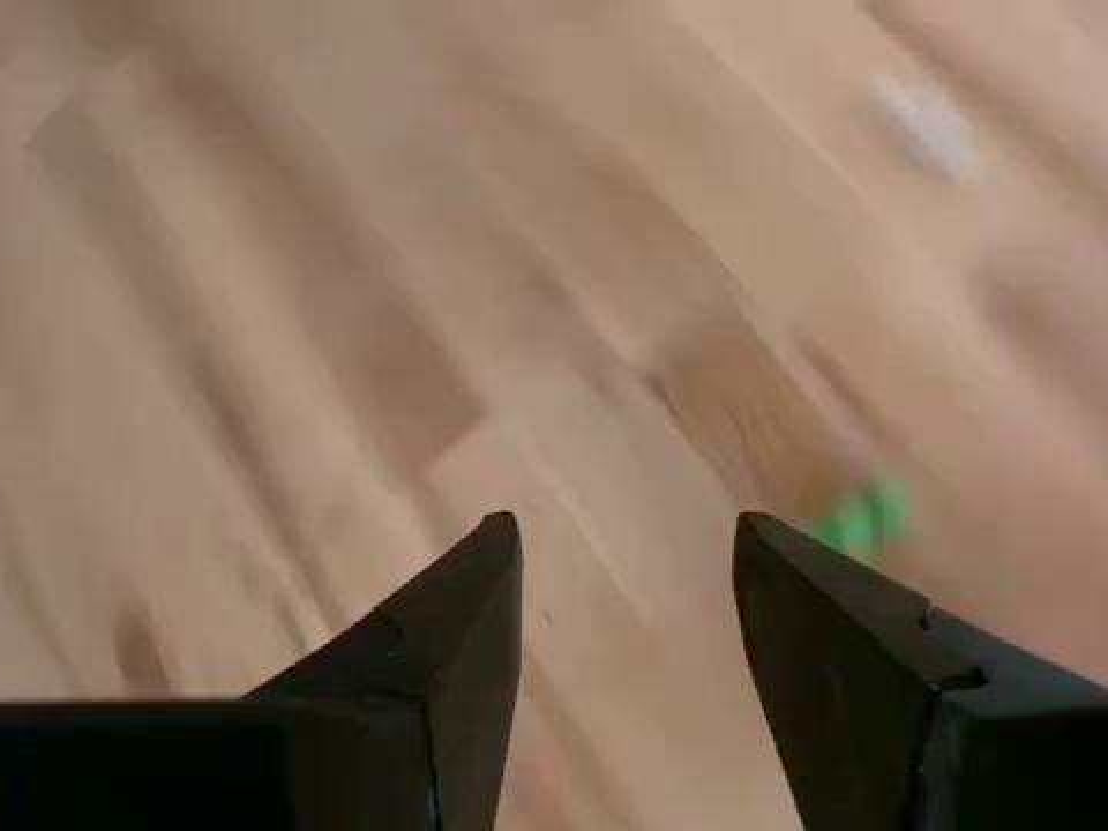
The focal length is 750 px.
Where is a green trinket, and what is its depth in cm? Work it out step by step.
Location: (864, 513)
Edge pixels: (848, 500), (882, 546)
Size in the image = sqrt((882 - 848)^2 + (546 - 500)^2) = 57 px
Physical size: about 1.6 cm
Depth = focal length * physical size / size in the image = 750 * 1.6 / 57 = 21.1 cm
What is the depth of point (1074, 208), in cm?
22.1
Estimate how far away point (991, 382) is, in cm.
21.8
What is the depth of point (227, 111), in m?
0.29
